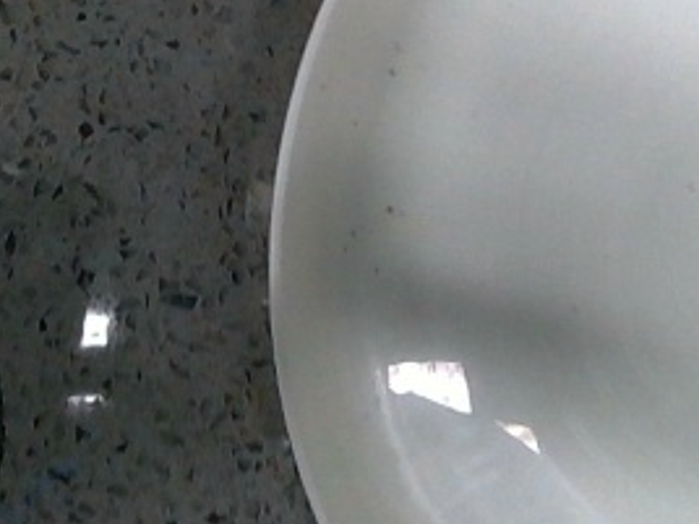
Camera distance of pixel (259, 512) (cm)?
about 16.1 cm

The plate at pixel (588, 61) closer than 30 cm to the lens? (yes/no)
yes

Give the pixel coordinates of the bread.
I can't find the bread in this picture.

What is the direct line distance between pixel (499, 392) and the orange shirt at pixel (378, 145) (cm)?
The camera can't see the orange shirt from here.

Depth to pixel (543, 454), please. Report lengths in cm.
about 16.3 cm

